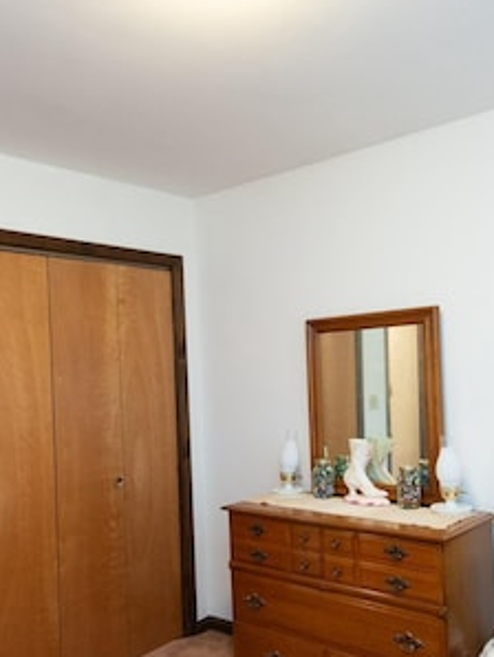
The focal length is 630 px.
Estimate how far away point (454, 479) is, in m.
2.477
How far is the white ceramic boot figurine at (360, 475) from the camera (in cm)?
271.3
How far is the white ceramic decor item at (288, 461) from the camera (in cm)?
297.5
